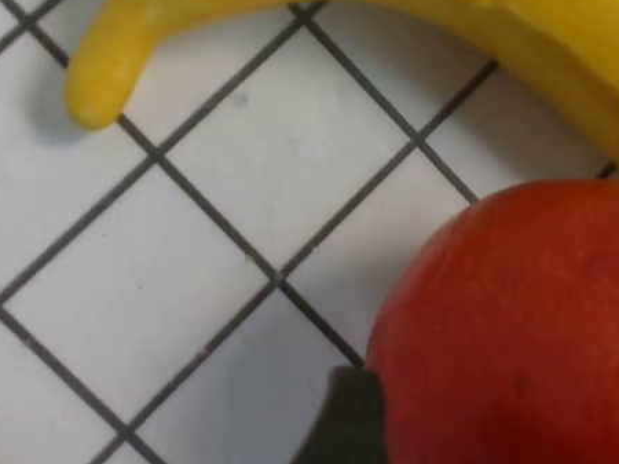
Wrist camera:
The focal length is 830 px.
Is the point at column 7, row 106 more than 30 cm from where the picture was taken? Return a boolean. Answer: False
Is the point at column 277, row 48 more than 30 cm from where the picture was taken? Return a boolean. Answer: False
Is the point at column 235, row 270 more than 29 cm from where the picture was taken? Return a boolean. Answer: False
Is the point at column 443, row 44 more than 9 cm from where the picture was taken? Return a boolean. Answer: True
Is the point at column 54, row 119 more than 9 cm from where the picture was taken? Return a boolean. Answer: True
